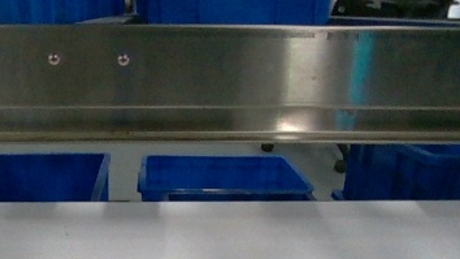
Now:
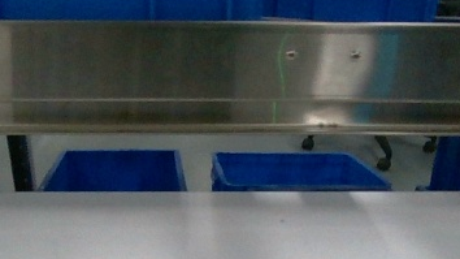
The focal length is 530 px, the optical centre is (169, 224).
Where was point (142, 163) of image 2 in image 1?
[71, 168]
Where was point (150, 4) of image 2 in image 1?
out of view
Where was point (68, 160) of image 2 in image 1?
out of view
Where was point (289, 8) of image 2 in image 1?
[175, 9]
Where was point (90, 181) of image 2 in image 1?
[18, 187]
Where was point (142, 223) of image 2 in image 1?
out of view
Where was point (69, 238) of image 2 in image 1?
out of view
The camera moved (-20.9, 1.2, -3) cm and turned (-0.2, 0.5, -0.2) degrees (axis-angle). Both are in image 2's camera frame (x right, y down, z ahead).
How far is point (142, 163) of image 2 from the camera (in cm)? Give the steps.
In image 1: (71, 168)
Lens distortion: small
With the camera's turn undone = (71, 168) rotated by (0.2, -0.5, 0.2) degrees = (66, 166)
Shift in x = 66 - 142 = -76 px
Pixels from centre = 66 - 169 = -103 px
Depth = (focal length * move right - pixels from centre * move ahead) / shift = (530 * (-20.9) - (-103) * (-3)) / (-76) = (-11077 - 309) / (-76) = -11386 / (-76) = 149.8 cm
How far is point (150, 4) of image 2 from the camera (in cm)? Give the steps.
In image 1: out of view, so can't triangulate
Depth by eye ~ 44.8 cm
